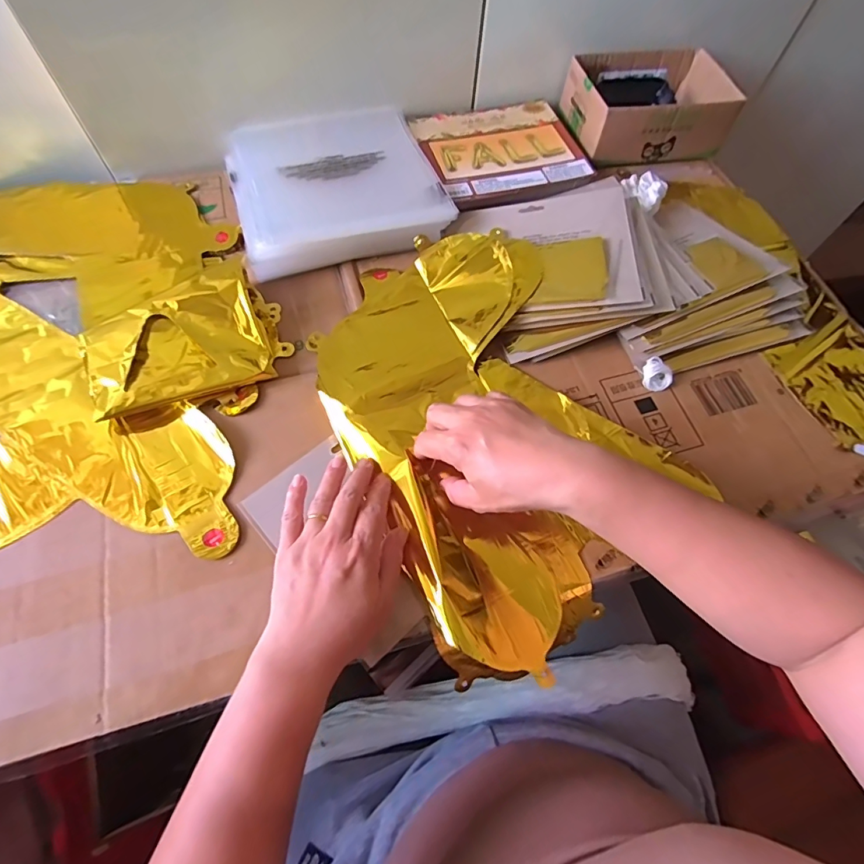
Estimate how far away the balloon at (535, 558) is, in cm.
42.3
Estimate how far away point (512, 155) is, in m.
0.594
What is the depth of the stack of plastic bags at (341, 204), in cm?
54.1
